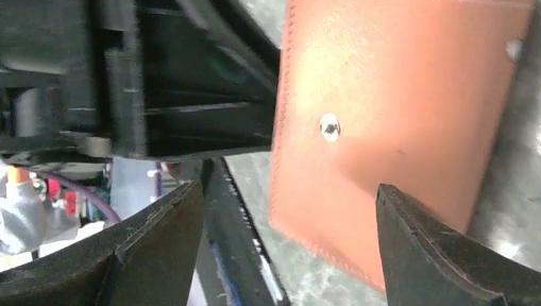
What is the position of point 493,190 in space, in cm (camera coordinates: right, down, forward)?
(7.3, 1.2, 14.5)

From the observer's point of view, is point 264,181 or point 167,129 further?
point 264,181

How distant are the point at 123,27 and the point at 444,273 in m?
0.138

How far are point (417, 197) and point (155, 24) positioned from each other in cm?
11.2

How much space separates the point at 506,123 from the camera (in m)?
0.139

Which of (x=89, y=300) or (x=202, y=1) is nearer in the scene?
(x=89, y=300)

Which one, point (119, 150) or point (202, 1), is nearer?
point (202, 1)

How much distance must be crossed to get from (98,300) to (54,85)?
34.2 centimetres

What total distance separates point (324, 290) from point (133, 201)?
0.511m

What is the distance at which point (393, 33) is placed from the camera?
135 millimetres

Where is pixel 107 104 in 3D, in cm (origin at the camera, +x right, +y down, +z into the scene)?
(-6.2, -1.9, 18.2)

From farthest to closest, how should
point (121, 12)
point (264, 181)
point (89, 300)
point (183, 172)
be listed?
1. point (183, 172)
2. point (264, 181)
3. point (121, 12)
4. point (89, 300)

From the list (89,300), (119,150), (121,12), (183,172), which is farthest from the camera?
(183,172)

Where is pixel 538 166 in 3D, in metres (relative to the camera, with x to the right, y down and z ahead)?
(0.079, 0.004, 0.130)

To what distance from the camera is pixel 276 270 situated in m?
0.293

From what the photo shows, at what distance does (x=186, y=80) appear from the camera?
18.7 cm

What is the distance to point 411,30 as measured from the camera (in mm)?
132

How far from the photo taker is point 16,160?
0.379 m

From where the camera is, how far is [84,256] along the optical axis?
8.9cm

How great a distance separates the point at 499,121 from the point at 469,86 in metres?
0.023

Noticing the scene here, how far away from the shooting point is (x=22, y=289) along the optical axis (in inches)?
2.58

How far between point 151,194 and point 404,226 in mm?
504

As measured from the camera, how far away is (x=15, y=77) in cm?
37.2
